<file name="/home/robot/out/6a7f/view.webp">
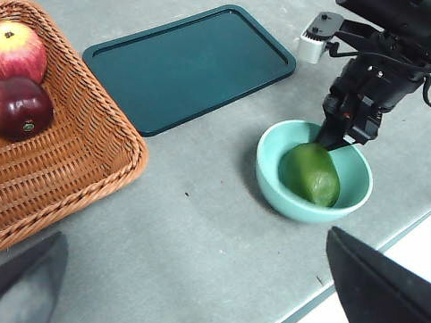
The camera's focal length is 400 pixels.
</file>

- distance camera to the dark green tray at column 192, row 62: 538 mm
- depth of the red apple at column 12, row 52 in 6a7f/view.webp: 407 mm
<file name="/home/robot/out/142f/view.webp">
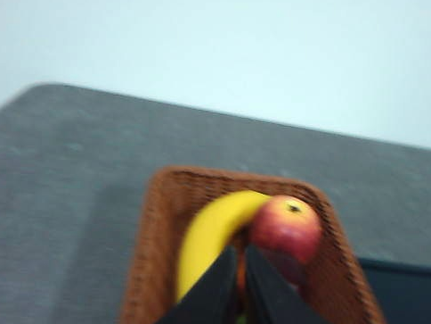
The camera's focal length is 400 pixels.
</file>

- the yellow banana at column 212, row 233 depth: 370 mm
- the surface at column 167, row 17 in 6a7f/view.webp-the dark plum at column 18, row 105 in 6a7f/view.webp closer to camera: the dark plum at column 18, row 105 in 6a7f/view.webp
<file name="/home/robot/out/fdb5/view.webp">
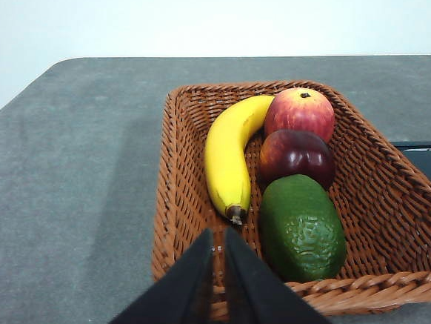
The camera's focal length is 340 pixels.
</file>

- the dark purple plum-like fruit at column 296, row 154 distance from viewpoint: 271 mm
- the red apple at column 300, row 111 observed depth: 312 mm
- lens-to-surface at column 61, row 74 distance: 605 mm
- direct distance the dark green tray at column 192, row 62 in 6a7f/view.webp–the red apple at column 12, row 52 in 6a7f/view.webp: 223 mm
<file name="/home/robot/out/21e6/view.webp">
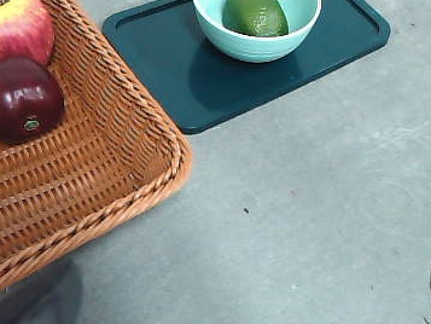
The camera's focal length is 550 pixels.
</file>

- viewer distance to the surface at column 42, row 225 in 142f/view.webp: 417 mm
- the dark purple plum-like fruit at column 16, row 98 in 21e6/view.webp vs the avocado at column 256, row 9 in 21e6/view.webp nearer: the dark purple plum-like fruit
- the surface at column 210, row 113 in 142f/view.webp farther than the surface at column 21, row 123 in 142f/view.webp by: 158 mm
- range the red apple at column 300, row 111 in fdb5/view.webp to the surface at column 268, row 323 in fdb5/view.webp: 265 mm
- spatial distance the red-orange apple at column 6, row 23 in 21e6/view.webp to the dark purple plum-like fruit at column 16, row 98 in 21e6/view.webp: 65 mm
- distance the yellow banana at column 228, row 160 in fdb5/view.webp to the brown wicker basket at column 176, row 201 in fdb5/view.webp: 70 mm
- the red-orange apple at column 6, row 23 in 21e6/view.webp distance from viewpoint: 432 mm
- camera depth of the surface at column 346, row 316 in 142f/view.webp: 326 mm
